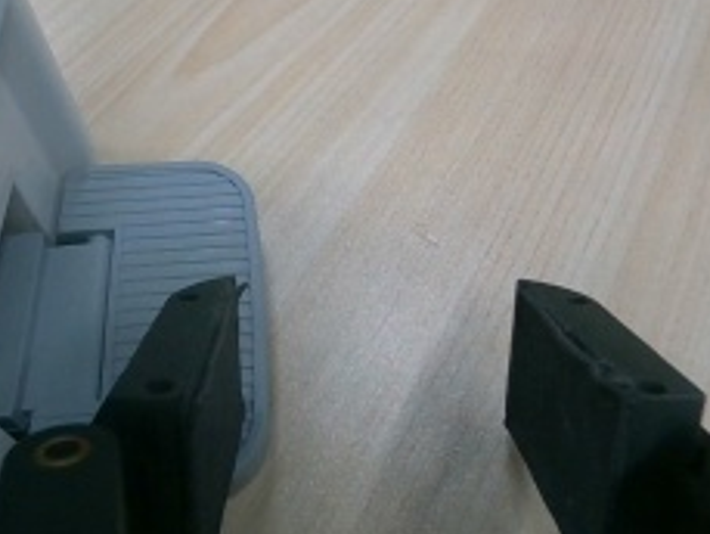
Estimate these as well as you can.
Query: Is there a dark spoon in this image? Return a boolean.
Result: False
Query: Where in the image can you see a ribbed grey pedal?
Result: column 165, row 240
